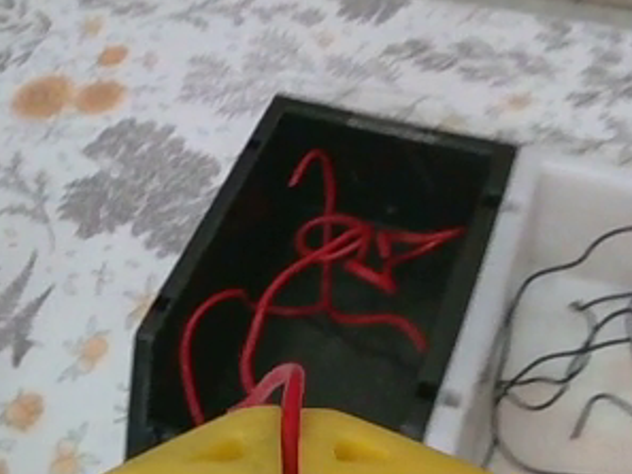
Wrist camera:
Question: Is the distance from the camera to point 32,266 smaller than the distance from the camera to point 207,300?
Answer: No

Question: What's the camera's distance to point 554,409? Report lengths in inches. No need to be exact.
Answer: 15in

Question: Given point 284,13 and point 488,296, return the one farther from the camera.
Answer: Point 284,13

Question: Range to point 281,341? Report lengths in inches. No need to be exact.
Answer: 16in

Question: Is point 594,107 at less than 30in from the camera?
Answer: Yes

